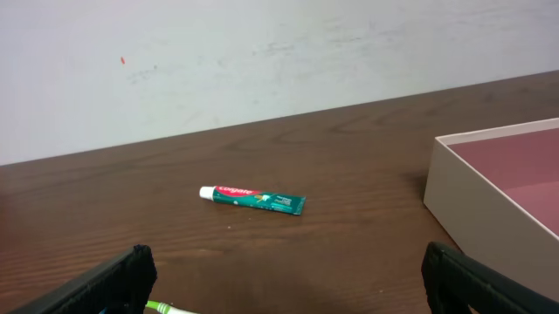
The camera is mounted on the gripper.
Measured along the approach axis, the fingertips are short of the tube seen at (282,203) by 23.0 centimeters.
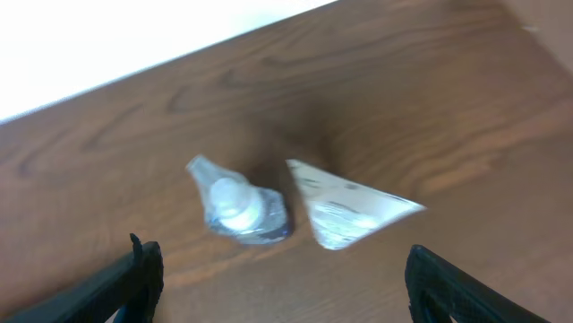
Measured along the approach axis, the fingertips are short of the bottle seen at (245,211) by 12.0 centimeters.
